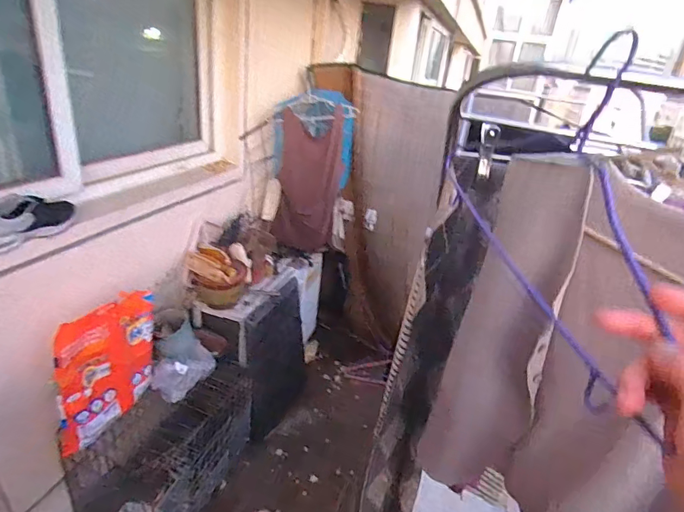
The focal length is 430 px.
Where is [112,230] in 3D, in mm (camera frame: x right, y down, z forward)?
(-690, -76, 1282)

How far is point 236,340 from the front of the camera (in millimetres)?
1597

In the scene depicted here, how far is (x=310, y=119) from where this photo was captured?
2041mm

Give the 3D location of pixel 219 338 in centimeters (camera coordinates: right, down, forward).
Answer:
(-45.4, 30.7, 158.2)

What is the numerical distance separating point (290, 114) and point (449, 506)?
1631mm

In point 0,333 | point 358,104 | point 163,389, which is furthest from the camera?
point 358,104

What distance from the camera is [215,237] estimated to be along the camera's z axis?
64.73 inches

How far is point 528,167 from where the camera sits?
0.620 meters

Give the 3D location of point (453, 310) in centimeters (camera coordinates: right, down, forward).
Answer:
(22.5, 11.0, 86.5)

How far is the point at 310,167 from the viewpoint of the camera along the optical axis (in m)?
1.978

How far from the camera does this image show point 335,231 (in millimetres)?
2354

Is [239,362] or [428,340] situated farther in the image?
[239,362]

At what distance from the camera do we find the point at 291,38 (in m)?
1.944

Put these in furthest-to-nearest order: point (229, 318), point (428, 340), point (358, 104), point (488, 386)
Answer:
1. point (358, 104)
2. point (229, 318)
3. point (428, 340)
4. point (488, 386)

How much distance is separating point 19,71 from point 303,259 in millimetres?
1246

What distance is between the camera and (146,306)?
4.183ft

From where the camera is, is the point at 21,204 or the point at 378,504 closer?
the point at 21,204

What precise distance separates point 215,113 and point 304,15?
0.751m

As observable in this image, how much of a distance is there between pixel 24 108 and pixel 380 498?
130.8 centimetres

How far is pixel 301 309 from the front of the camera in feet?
6.437

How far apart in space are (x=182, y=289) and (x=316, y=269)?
697mm

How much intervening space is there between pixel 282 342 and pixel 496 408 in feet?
4.291

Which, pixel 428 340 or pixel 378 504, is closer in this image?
pixel 428 340
